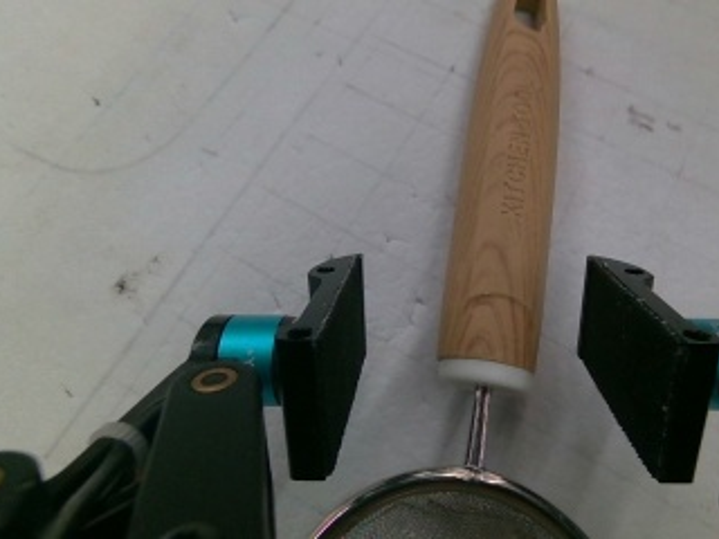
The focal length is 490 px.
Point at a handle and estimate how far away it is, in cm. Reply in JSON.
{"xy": [490, 315], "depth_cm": 10.1}
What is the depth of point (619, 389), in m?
0.08
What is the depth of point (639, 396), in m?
0.08
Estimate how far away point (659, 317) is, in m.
0.07
